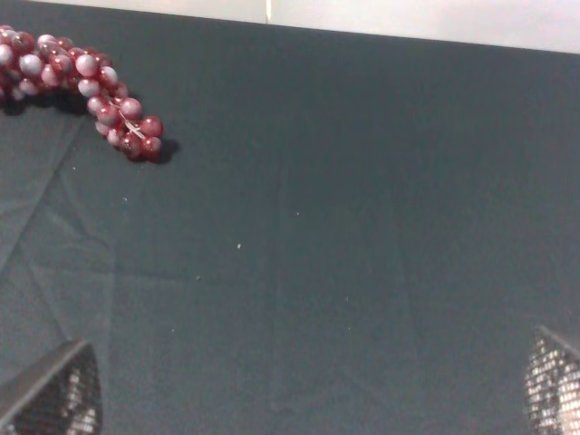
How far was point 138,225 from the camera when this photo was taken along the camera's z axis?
1.485ft

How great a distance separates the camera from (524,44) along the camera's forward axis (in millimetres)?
645

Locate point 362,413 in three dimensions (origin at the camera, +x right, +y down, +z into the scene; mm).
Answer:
(50, 128, 364)

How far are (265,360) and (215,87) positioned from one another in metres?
0.31

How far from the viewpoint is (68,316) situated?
398 mm

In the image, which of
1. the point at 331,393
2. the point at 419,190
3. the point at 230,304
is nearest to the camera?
the point at 331,393

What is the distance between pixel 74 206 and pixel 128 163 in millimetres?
63

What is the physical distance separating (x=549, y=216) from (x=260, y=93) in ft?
0.98

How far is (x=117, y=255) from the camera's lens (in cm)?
43.3

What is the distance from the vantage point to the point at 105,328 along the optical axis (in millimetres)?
393

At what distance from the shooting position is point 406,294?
1.387 ft

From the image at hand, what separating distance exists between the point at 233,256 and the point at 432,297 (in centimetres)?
15.9

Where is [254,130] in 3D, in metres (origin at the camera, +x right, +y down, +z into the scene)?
(-0.033, -0.089, 0.534)

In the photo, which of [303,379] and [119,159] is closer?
[303,379]

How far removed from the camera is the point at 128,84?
56.7cm

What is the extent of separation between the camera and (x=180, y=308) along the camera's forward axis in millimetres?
406

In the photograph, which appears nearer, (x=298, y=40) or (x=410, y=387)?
(x=410, y=387)

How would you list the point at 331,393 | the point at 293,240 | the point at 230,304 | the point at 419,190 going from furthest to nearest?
1. the point at 419,190
2. the point at 293,240
3. the point at 230,304
4. the point at 331,393

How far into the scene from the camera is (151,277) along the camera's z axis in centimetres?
42.1

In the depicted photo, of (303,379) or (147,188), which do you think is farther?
(147,188)

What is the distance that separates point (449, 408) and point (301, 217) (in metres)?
0.19

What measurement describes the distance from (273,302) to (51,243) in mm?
184

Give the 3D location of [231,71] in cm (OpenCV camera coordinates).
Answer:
(-6.1, -16.1, 59.0)
